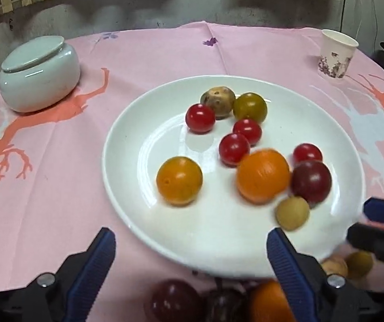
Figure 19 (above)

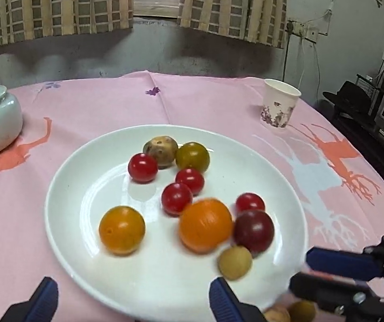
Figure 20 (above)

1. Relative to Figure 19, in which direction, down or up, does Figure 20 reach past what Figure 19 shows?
up
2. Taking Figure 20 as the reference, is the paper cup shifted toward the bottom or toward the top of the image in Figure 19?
toward the top
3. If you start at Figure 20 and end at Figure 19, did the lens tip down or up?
down
